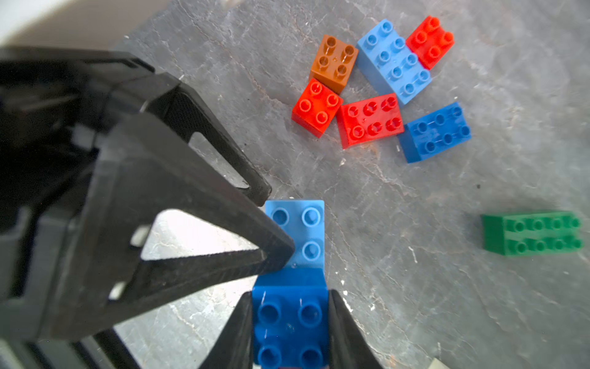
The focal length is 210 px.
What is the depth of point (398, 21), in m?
0.19
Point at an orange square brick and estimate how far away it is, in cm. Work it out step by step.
Position in the image: (336, 55)
Edge pixels: (315, 57), (351, 71)
Size in the image = sqrt((351 - 315)**2 + (71 - 57)**2) = 39 px
Actual size ~ 3.0 cm
Distance from the camera = focal length * actual size / size in the image = 210 * 3.0 / 39 = 16.2 cm
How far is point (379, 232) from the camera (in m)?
0.19
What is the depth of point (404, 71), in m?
0.17
